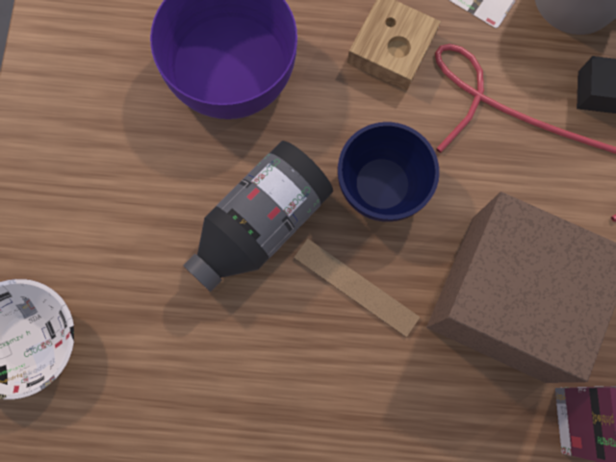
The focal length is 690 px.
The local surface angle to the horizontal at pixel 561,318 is 0 degrees.
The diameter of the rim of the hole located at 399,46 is 2.1 centimetres.
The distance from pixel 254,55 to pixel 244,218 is 17.2 centimetres.
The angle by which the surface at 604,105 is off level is 90 degrees.
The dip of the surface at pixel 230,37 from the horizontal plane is 0 degrees.
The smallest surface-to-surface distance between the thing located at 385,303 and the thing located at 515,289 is 0.8 centimetres.
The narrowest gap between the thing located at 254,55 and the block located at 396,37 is 4.7 centimetres.
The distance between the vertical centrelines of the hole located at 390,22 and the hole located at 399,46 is 2.4 centimetres.
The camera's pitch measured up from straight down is 13 degrees.
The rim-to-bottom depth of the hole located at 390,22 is 0.6 centimetres.
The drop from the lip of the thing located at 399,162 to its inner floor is 3.8 centimetres.
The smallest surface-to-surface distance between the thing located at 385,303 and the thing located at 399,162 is 4.3 centimetres.
